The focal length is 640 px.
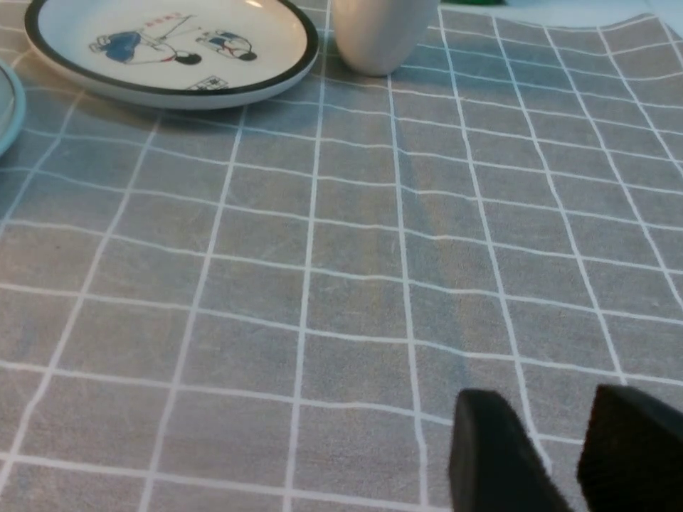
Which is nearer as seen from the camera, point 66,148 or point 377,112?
point 66,148

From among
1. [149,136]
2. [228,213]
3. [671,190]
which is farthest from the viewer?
[671,190]

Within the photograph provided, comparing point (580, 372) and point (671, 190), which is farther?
point (671, 190)

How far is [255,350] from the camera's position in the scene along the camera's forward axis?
10.73 inches

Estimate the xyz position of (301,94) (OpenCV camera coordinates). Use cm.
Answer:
(-2.7, -10.8, 43.4)

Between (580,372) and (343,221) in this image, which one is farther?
(343,221)

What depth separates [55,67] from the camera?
0.373m

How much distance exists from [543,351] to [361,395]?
0.093m

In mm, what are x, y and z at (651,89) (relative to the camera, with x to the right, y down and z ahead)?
(243, -131, 523)

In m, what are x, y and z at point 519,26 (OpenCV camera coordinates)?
(0.155, -0.201, 0.579)

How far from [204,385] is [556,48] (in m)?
0.445

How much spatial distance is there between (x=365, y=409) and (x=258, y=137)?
0.643 feet

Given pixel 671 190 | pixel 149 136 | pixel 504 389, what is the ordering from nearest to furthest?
pixel 504 389, pixel 149 136, pixel 671 190

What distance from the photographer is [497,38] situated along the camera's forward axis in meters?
0.556

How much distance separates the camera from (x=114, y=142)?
1.182 ft

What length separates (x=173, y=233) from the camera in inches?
12.43

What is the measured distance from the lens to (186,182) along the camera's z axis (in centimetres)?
34.7

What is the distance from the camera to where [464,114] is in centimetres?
45.1

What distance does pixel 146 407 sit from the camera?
244mm

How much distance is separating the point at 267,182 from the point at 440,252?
0.102 metres

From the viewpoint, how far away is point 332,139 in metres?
0.401

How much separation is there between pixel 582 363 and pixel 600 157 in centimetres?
18.9

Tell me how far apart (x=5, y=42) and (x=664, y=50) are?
1.659 ft
